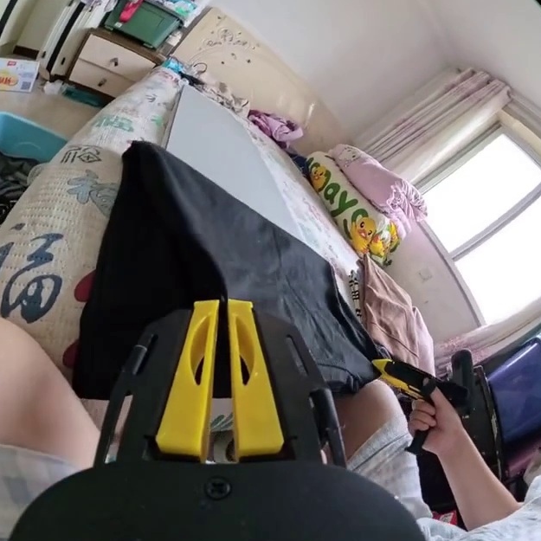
How far off is the point at (87,249) from the point at (126,115), in metres?
0.50 metres
How far off is the point at (348,133) from the point at (311,91), in metres?
0.69 metres
How far off is the point at (219,113) from the point at (383,118), in metres?
2.20 metres
Out of the point at (219,113) and the point at (311,91), which one is the farther away?
The point at (311,91)
I need to know: is the point at (383,118) over 1.2 metres from the camera?
Yes
The point at (87,249) vs the point at (348,133), which is nearer the lens?
The point at (87,249)
